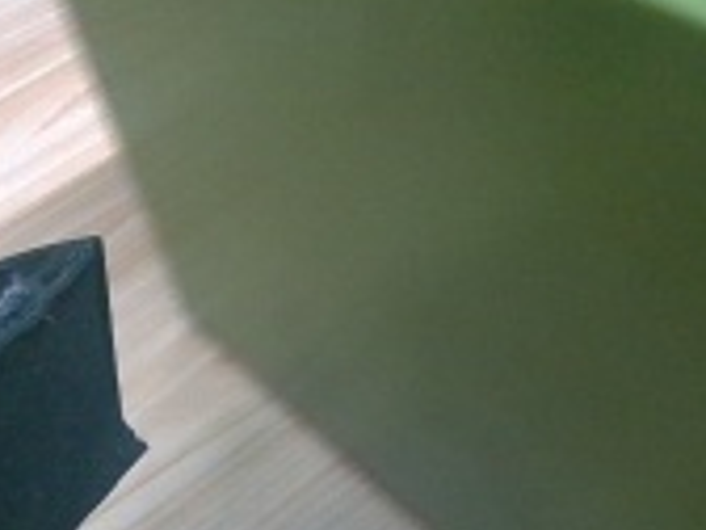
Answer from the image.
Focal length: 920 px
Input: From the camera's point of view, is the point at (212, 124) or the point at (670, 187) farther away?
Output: point at (212, 124)
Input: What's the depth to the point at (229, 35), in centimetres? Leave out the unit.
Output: 11.7
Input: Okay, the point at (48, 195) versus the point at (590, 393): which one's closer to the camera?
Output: point at (590, 393)
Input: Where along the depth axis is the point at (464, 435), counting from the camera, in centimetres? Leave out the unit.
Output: 13.3
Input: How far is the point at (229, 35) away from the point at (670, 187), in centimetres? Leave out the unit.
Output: 6.5
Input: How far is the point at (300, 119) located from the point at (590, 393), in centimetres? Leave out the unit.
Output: 4.8
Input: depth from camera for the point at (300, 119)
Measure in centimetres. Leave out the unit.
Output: 11.5
